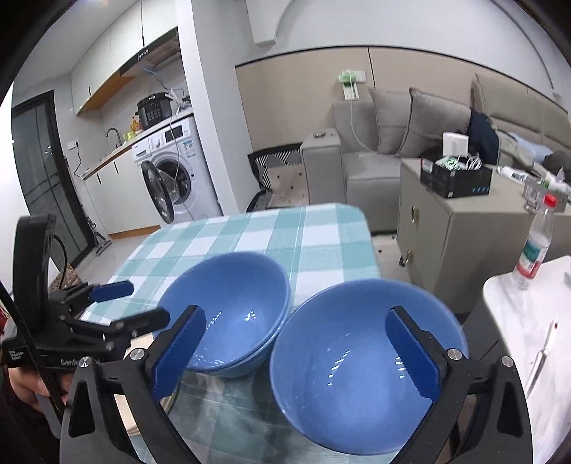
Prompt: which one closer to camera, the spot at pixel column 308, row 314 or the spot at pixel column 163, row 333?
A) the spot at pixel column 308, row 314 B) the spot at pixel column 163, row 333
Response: B

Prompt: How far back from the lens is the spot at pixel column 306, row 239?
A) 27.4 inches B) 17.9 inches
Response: B

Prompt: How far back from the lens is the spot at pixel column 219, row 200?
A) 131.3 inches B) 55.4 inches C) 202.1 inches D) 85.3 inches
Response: B

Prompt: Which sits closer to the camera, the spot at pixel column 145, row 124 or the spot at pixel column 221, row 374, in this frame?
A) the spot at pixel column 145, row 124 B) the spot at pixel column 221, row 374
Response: B

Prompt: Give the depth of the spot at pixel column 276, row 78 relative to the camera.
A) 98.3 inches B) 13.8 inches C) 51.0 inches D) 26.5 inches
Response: C

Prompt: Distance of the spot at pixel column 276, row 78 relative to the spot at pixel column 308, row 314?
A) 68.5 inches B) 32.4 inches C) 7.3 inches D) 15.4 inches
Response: A

